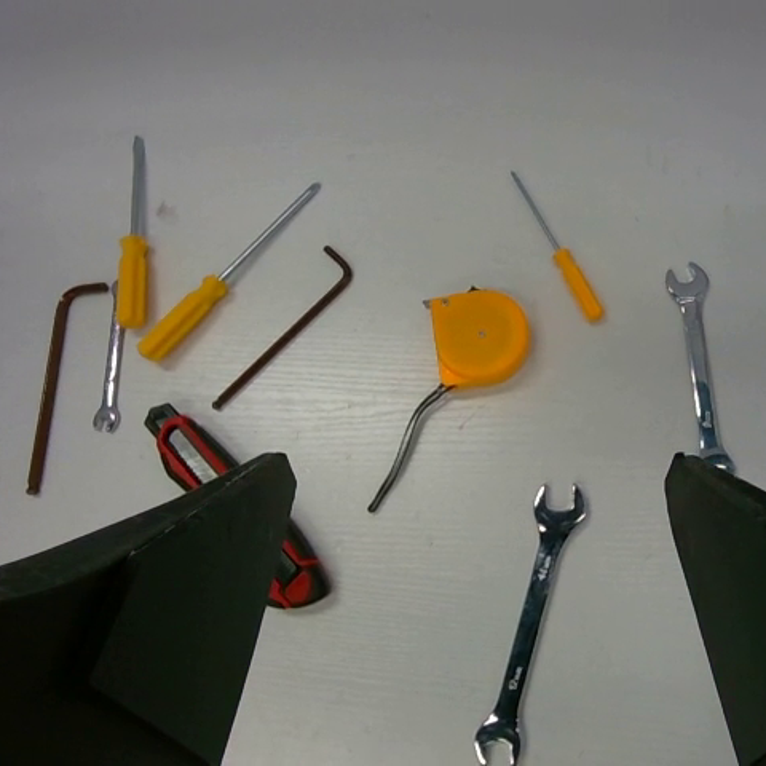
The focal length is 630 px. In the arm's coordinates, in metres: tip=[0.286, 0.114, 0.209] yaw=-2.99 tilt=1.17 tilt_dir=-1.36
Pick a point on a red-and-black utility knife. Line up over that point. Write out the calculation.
Red-and-black utility knife: at (195, 458)
Going straight down, the gripper lands at: (531, 533)
Offset right in the image ≈ -0.197 m
Offset up in the image ≈ 0.043 m
Image right, in the arm's axes = (cos(yaw), sin(yaw)) = (cos(-2.99), sin(-2.99)) = (-0.989, -0.151)
Image up, in the arm's axes = (-sin(yaw), cos(yaw)) = (0.151, -0.989)
Move = offset right · image right + offset up · image up = -0.197 · (-0.989, -0.151) + 0.043 · (0.151, -0.989) = (0.201, -0.013) m
Target = tip + move = (0.286, 0.114) + (0.201, -0.013) = (0.487, 0.101) m
Distance to move = √(0.201² + (-0.013)²) = 0.201 m
Lined up already (within 0.02 m)? 0.201 ≥ 0.02, so no
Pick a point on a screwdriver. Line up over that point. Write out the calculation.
Screwdriver: at (190, 310)
Going straight down, the gripper lands at: (531, 533)
Offset right in the image ≈ -0.214 m
Offset up in the image ≈ 0.141 m
Image right, in the arm's axes = (cos(yaw), sin(yaw)) = (cos(-2.99), sin(-2.99)) = (-0.989, -0.151)
Image up, in the arm's axes = (-sin(yaw), cos(yaw)) = (0.151, -0.989)
Move = offset right · image right + offset up · image up = -0.214 · (-0.989, -0.151) + 0.141 · (0.151, -0.989) = (0.233, -0.107) m
Target = tip + move = (0.286, 0.114) + (0.233, -0.107) = (0.519, 0.007) m
Distance to move = √(0.233² + (-0.107)²) = 0.256 m
Lined up already (within 0.02 m)? 0.256 ≥ 0.02, so no
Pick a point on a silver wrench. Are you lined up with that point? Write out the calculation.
Silver wrench: at (106, 418)
Going straight down, the gripper lands at: (531, 533)
Offset right in the image ≈ -0.272 m
Offset up in the image ≈ 0.074 m
Image right, in the arm's axes = (cos(yaw), sin(yaw)) = (cos(-2.99), sin(-2.99)) = (-0.989, -0.151)
Image up, in the arm's axes = (-sin(yaw), cos(yaw)) = (0.151, -0.989)
Move = offset right · image right + offset up · image up = -0.272 · (-0.989, -0.151) + 0.074 · (0.151, -0.989) = (0.280, -0.032) m
Target = tip + move = (0.286, 0.114) + (0.280, -0.032) = (0.566, 0.082) m
Distance to move = √(0.280² + (-0.032)²) = 0.282 m
Lined up (within 0.02 m)? 0.282 ≥ 0.02, so no
